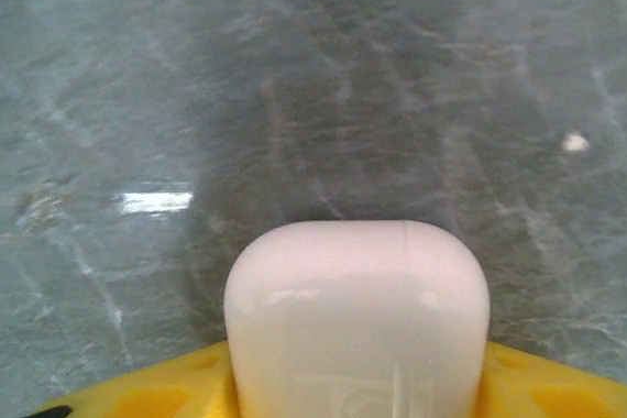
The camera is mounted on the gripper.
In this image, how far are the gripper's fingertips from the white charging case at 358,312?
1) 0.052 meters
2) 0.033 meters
2

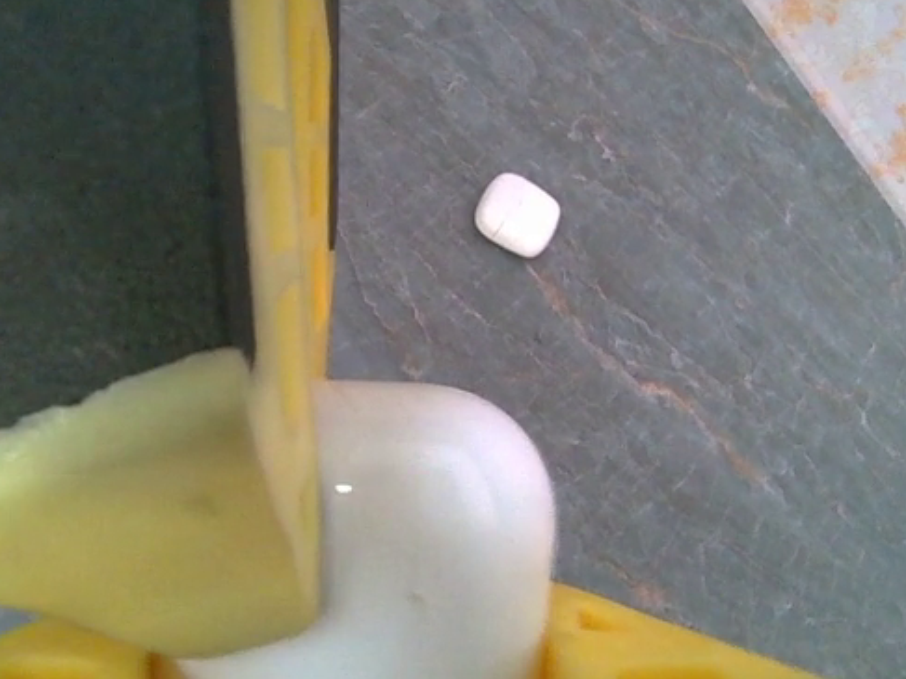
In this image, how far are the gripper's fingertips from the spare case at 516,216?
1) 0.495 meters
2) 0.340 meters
2

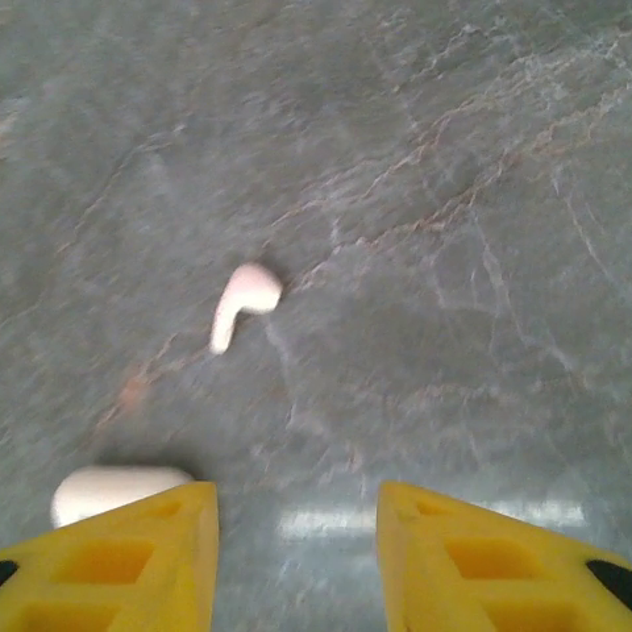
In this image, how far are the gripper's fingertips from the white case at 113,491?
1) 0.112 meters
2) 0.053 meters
1

